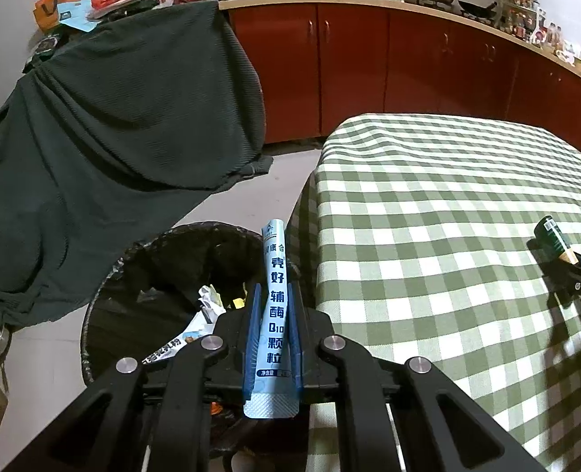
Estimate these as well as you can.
**Question:** the table at pixel (431, 224) or the black-lined trash bin at pixel (131, 291) nearer to camera
**Answer:** The table.

**Question:** From the dark green cloth at pixel (96, 135), how far is the table at pixel (431, 224)?
**Answer:** 1.271m.

**Question:** What distance separates the spot at (187, 201) from the black-lined trash bin at pixel (131, 291)?
**Answer:** 0.936m.

**Question:** Of the dark green cloth at pixel (96, 135) and the light blue sachet at pixel (275, 291), which one is farther from the camera?
**Answer:** The dark green cloth.

**Question:** Which has more distance from the camera: the spot at (187, 201) or the spot at (216, 273)?
**Answer:** The spot at (187, 201).

**Question:** Compare the spot at (367, 124) with the spot at (78, 172): which one is closer to the camera?
**Answer:** The spot at (367, 124).

**Question:** How distant is the light blue sachet at pixel (275, 291) from the spot at (216, 273)?
**Answer:** 0.225m.

